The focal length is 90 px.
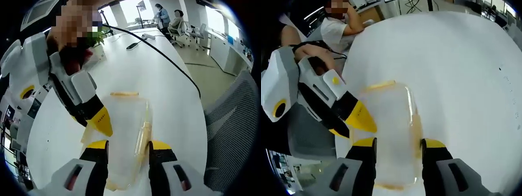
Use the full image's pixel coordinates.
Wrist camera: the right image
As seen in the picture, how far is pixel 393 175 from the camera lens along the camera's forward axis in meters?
0.156

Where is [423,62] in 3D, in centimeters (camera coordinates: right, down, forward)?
(8.6, -9.7, 22.8)

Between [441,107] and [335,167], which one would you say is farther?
[441,107]

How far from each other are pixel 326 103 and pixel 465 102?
24.5 centimetres

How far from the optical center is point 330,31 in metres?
0.372

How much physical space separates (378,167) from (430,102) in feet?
0.634

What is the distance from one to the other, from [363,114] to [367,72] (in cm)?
20.8

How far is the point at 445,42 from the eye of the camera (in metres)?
0.228

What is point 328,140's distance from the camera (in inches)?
9.77

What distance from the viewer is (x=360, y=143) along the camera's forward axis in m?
0.087

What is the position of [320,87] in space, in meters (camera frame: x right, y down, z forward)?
(-0.070, -0.010, 0.071)

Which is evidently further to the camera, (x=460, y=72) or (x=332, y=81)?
(x=460, y=72)

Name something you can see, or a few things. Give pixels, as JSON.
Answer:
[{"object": "seated person", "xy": [336, 28]}]

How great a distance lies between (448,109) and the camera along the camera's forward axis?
17.0 cm

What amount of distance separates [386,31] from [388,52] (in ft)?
0.547

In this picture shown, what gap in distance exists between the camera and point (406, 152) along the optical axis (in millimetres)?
168

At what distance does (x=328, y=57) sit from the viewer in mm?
84

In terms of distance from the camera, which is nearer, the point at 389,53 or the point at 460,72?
the point at 460,72
